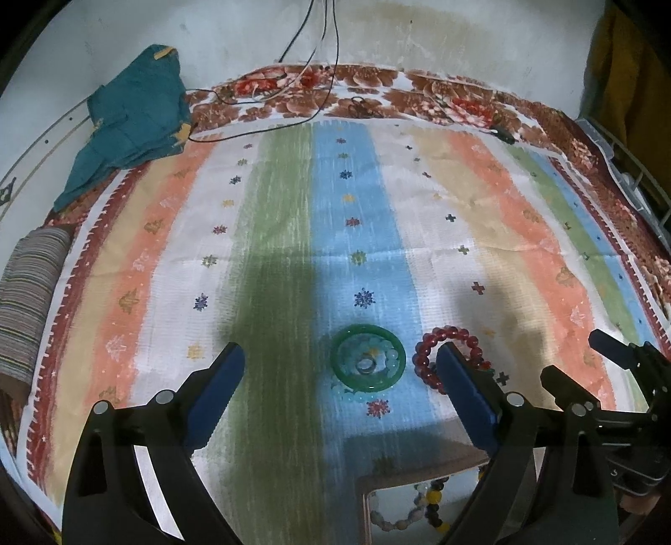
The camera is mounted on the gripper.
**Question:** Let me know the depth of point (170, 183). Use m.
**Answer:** 0.403 meters

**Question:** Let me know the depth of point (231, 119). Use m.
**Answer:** 0.550 meters

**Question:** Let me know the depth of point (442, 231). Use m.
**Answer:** 0.337 meters

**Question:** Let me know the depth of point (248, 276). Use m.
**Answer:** 0.294 meters

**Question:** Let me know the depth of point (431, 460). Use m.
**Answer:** 0.187 meters

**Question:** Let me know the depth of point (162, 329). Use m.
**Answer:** 0.247 meters

